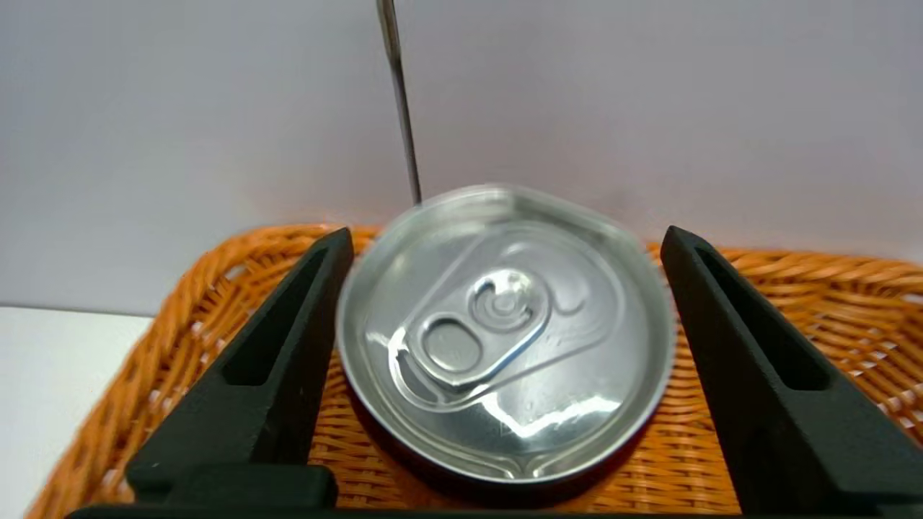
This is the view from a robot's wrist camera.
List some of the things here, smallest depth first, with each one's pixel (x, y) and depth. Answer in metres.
- thin metal rod: [392, 52]; 0.139 m
- brown wicker basket: [865, 315]; 0.172 m

